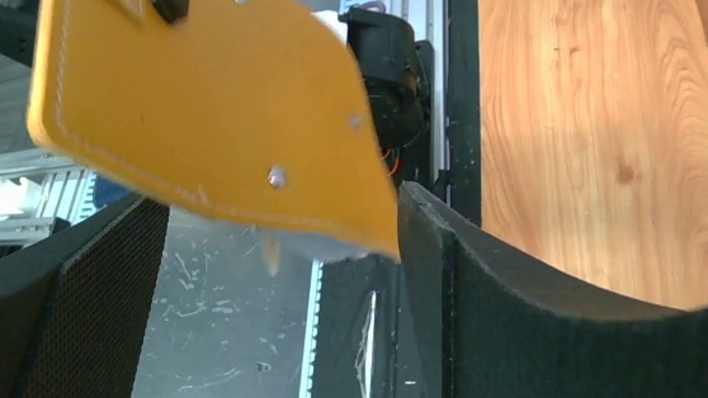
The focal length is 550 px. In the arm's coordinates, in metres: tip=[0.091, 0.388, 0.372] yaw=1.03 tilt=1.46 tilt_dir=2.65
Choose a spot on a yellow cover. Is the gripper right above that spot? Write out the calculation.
Yellow cover: at (209, 103)
Where the gripper would land: (303, 211)
Offset right in the picture ≈ -0.011 m
Offset up in the picture ≈ 0.020 m
Picture right, in the arm's axes = (cos(yaw), sin(yaw)) = (cos(1.03), sin(1.03)) = (0.515, 0.857)
Picture up, in the arm's axes = (-sin(yaw), cos(yaw)) = (-0.857, 0.515)
Move = offset right × picture right + offset up × picture up = -0.011 × (0.515, 0.857) + 0.020 × (-0.857, 0.515) = (-0.023, 0.001) m
Goal = tip + move = (0.091, 0.388) + (-0.023, 0.001) = (0.068, 0.389) m
Distance to move = √((-0.023)² + 0.001²) = 0.023 m
Lined up (within 0.02 m)? 0.023 ≥ 0.02, so no
